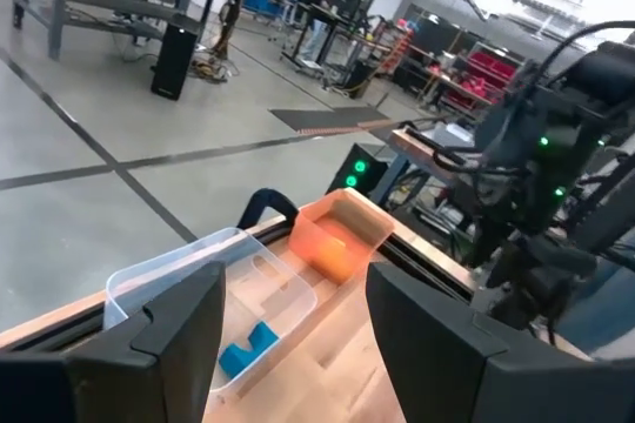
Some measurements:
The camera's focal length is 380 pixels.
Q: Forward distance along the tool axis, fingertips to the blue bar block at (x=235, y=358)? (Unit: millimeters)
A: approximately 209 millimeters
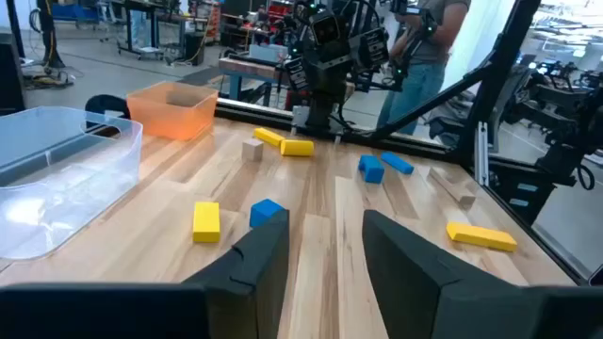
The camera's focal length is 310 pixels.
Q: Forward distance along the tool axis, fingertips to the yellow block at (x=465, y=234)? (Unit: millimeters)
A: approximately 278 millimeters
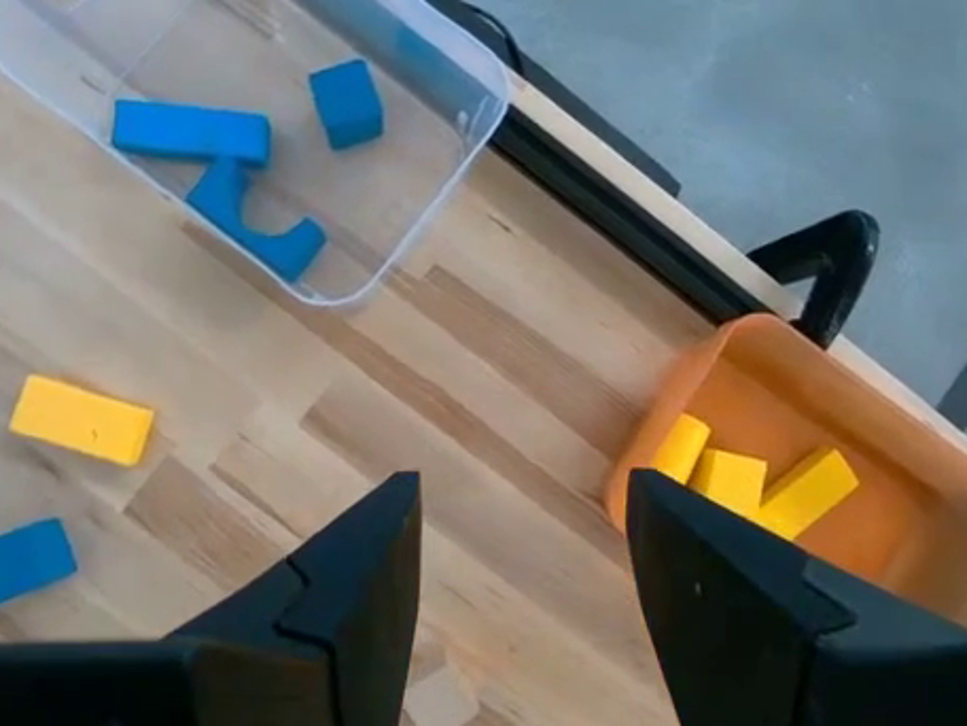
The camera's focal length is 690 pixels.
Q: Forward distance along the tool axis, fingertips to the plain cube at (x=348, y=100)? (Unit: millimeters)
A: approximately 277 millimeters
